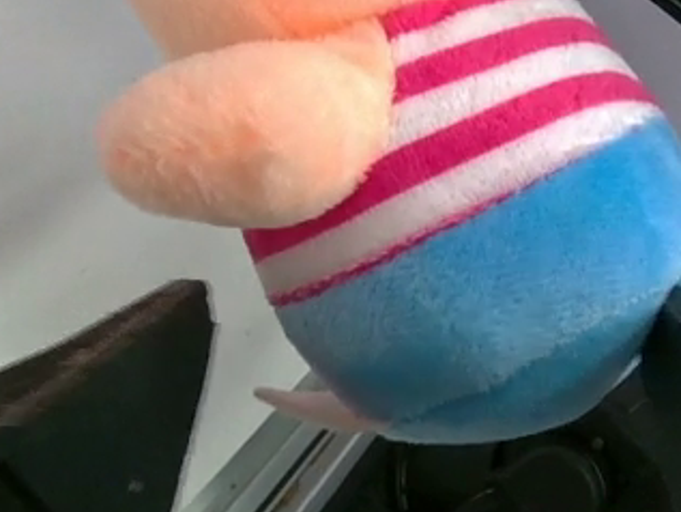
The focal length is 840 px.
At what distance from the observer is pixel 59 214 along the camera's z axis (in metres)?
0.309

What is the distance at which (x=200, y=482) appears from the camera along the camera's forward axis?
0.111 m

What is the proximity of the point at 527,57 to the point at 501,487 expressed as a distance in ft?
0.793

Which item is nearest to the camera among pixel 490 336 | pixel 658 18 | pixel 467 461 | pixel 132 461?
pixel 132 461

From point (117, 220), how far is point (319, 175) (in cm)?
23.6

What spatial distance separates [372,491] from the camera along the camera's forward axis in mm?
388

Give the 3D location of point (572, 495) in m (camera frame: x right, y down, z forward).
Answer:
(0.085, 0.087, 0.303)

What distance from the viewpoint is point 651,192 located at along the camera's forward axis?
11.4cm

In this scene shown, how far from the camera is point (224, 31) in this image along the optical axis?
0.113 metres

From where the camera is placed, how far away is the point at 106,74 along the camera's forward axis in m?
0.326

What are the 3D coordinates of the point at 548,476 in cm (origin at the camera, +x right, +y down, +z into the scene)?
(7.7, 8.1, 30.6)

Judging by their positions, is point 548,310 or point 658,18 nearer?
point 548,310

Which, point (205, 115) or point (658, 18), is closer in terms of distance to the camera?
point (205, 115)

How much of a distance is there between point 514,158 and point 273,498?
0.284 metres

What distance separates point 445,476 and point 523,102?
11.18 inches

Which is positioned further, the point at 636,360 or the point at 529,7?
the point at 529,7

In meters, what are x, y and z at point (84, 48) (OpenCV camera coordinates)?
(-0.094, -0.077, 0.322)

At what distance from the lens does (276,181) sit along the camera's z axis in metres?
0.101

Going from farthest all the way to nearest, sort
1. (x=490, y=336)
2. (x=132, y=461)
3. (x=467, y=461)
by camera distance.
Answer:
(x=467, y=461), (x=490, y=336), (x=132, y=461)

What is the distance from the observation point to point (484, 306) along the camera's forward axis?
4.29 inches

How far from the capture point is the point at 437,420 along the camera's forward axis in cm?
11.9

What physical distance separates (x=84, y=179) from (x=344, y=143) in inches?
9.19
